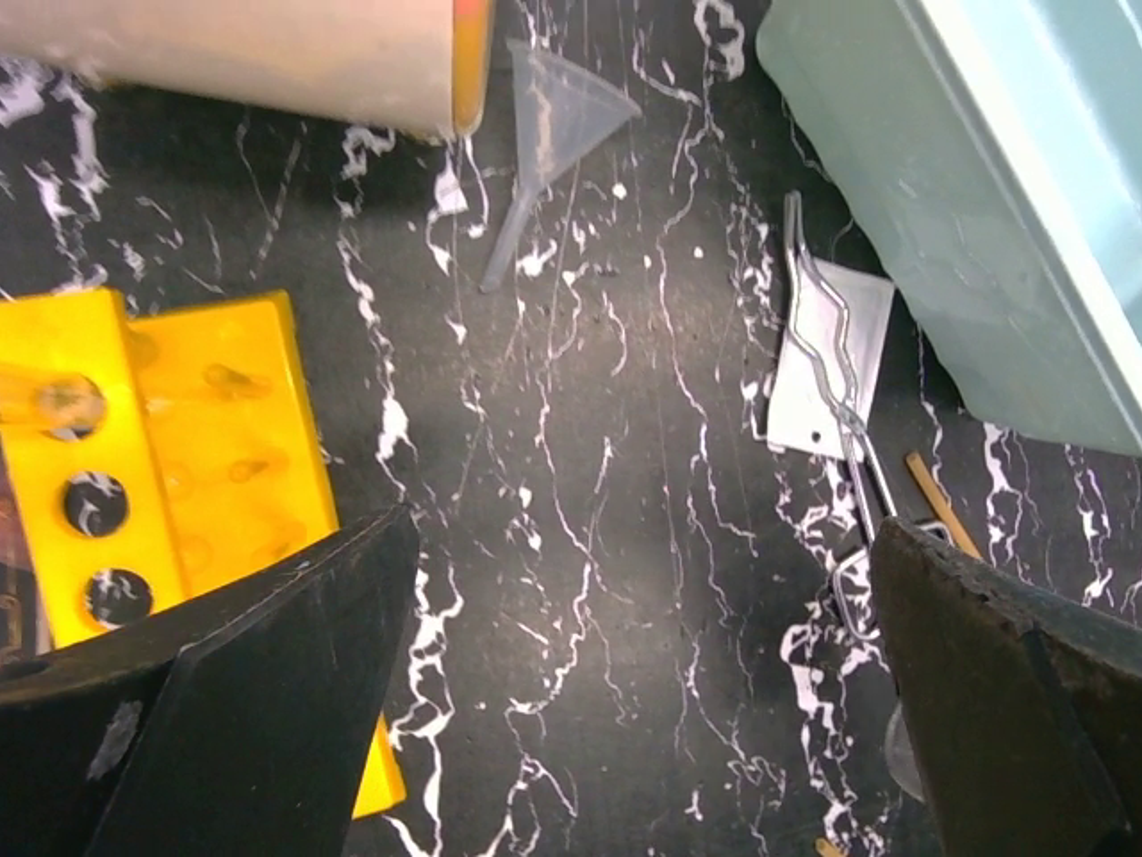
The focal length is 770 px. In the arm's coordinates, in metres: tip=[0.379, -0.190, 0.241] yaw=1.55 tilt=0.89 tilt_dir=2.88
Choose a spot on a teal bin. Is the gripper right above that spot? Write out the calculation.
Teal bin: at (1123, 168)
Where the gripper would land: (512, 462)
Gap right in the picture ≈ 0.345 m
Gap up in the picture ≈ 0.166 m
Picture right, in the arm's axes = (cos(yaw), sin(yaw)) = (cos(1.55), sin(1.55)) = (0.021, 1.000)
Picture up, in the arm's axes = (-sin(yaw), cos(yaw)) = (-1.000, 0.021)
Move = gap right * picture right + gap up * picture up = 0.345 * (0.021, 1.000) + 0.166 * (-1.000, 0.021) = (-0.159, 0.348) m
Target = tip + move = (0.379, -0.190) + (-0.159, 0.348) = (0.220, 0.158) m
Length of the move = sqrt((-0.159)^2 + 0.348^2) = 0.383 m
Lined up (within 0.02 m)? 0.383 >= 0.02, so no
